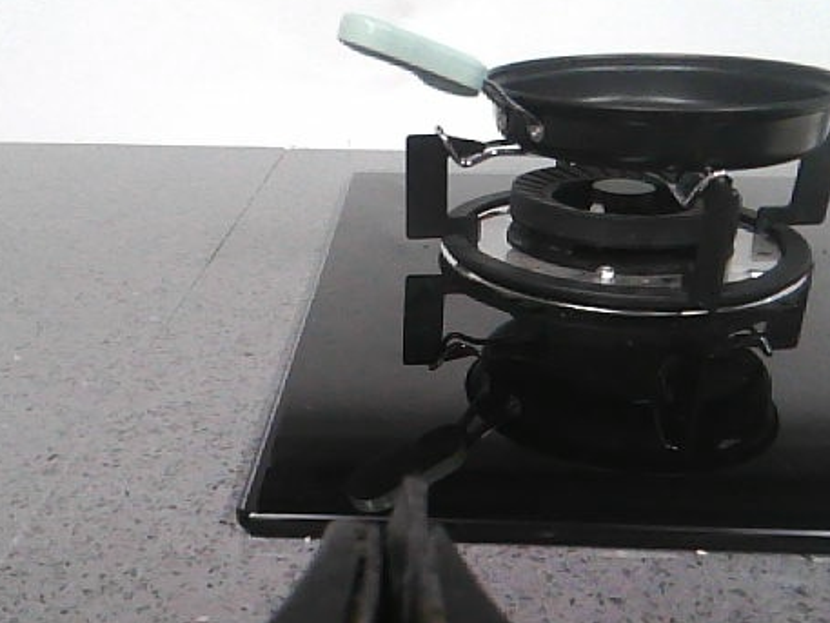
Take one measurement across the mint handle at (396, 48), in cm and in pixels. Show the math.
Physical size ≈ 6.2 cm
Endpoints: (340, 26), (481, 83)
Apparent size = √((481 − 340)² + (83 − 26)²) = 152 px
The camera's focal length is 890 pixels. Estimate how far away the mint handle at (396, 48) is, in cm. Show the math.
Depth = focal length × physical size / apparent size = 890 × 6.2 / 152 = 36.3 cm
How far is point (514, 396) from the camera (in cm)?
31.8
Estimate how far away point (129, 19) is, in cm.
66.5
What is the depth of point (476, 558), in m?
0.242
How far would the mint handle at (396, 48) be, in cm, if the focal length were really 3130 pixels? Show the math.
Depth = focal length × physical size / apparent size = 3130 × 6.2 / 152 = 127.7 cm
